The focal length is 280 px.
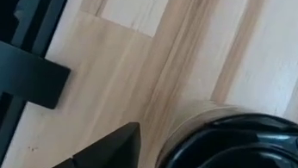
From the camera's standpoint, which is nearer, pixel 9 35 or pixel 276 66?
pixel 276 66

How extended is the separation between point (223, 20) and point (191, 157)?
11.3cm

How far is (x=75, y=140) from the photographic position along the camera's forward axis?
0.166 metres

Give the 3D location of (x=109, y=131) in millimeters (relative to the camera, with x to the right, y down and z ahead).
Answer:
(-22, 27, 164)

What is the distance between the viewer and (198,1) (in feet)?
0.531

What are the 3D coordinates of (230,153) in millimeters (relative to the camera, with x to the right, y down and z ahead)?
(20, 17, 66)

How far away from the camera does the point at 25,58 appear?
163 mm

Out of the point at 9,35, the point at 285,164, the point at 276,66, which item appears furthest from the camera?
the point at 9,35

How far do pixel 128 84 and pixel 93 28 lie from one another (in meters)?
0.039

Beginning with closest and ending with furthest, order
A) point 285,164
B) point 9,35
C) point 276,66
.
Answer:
point 285,164
point 276,66
point 9,35

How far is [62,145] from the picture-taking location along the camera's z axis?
0.547 ft

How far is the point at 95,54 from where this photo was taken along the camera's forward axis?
0.167 metres

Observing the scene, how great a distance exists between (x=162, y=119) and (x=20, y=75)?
81mm

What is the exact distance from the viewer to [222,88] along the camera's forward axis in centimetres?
15.8

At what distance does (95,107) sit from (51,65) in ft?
0.109

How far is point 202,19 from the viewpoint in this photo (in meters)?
0.161

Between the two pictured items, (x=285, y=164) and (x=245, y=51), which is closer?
(x=285, y=164)

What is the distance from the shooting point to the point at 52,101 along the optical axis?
165mm

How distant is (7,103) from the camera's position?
6.75 inches

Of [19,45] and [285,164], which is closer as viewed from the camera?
[285,164]

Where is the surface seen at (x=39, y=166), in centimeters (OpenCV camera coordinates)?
(-6.1, 4.7, 16.8)

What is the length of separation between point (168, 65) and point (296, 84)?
7.6cm

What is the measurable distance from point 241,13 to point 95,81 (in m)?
0.094
